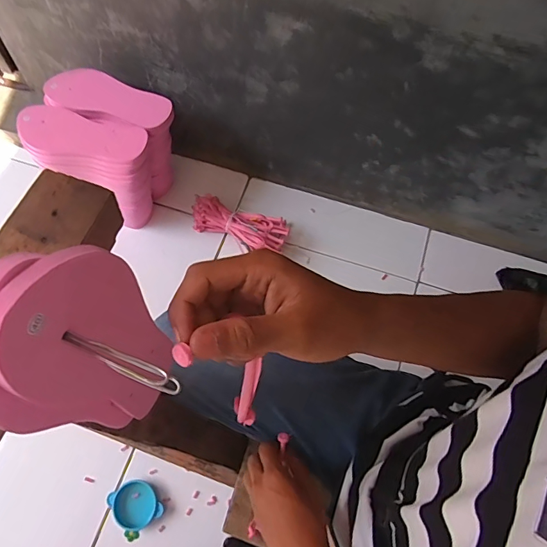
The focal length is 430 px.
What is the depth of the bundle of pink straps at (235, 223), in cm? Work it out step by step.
Edges: (192, 207), (287, 238)
True size ~ 20.5 cm
Size in the image = sqrt((287 - 192)**2 + (238 - 207)**2) = 100 px
Depth = focal length * true size / size in the image = 430 * 20.5 / 100 = 88.2 cm
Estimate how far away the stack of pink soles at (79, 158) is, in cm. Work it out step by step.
Edges: (19, 112), (153, 206)
True size ~ 32.2 cm
Size in the image = sqrt((153 - 19)**2 + (206 - 112)**2) = 164 px
Depth = focal length * true size / size in the image = 430 * 32.2 / 164 = 84.4 cm
